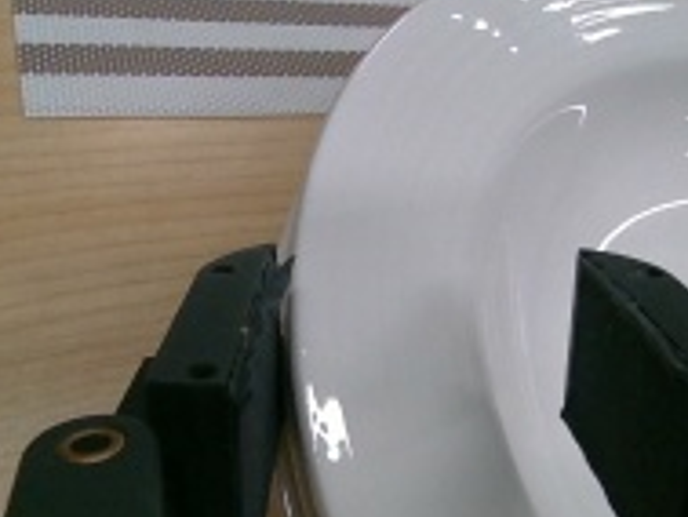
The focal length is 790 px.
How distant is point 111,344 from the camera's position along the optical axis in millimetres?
151

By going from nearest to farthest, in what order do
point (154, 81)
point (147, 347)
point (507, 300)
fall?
point (507, 300)
point (147, 347)
point (154, 81)

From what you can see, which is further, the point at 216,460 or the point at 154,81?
the point at 154,81

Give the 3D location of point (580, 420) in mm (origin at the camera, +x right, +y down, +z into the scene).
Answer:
(27, 18, 89)

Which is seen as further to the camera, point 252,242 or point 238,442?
point 252,242

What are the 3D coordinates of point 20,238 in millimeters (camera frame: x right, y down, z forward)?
(-65, -4, 160)

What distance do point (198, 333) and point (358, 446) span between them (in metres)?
0.021

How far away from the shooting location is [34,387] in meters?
0.142

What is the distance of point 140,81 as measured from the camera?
0.645 feet

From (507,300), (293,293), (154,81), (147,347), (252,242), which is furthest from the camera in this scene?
(154,81)

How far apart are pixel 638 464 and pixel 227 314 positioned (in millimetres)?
44

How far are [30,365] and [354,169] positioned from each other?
0.253 ft

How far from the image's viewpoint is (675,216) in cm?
17.1

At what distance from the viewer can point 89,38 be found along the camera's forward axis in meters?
0.201

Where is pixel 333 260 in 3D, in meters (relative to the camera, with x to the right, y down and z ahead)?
(-0.001, 0.000, 0.095)

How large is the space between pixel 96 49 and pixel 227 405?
15.4 centimetres

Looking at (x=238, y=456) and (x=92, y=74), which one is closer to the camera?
(x=238, y=456)

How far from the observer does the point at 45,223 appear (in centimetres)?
16.4

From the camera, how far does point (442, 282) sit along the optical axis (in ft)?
0.325

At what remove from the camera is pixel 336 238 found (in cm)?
9.7

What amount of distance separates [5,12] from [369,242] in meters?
0.146

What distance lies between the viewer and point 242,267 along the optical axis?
93mm

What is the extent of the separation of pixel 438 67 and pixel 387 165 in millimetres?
30
